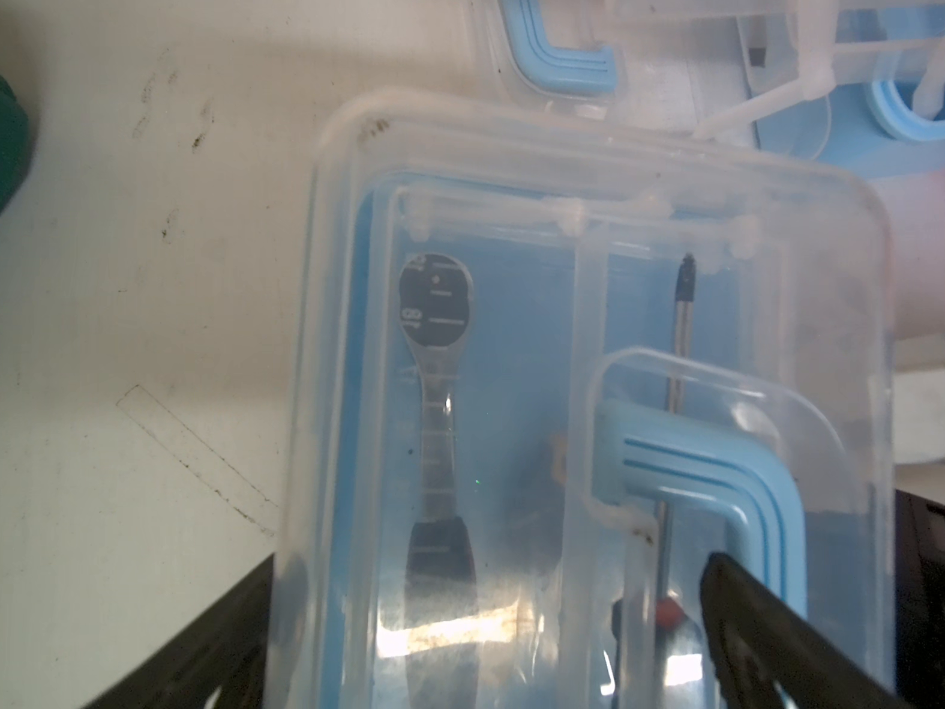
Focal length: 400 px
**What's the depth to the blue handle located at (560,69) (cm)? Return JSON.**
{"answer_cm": 22.2}

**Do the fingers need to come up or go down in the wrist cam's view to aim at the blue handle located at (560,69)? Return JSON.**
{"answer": "up"}

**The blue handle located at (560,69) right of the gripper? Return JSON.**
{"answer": true}

